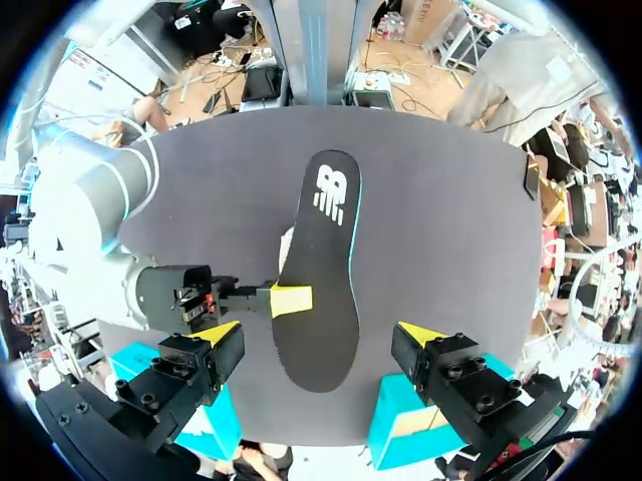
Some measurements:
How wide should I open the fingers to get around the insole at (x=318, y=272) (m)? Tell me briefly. Side to side, the width of the insole at (x=318, y=272) is about 0.066m.
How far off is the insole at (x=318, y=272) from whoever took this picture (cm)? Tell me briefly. The camera sees the insole at (x=318, y=272) at a depth of 19.6cm.
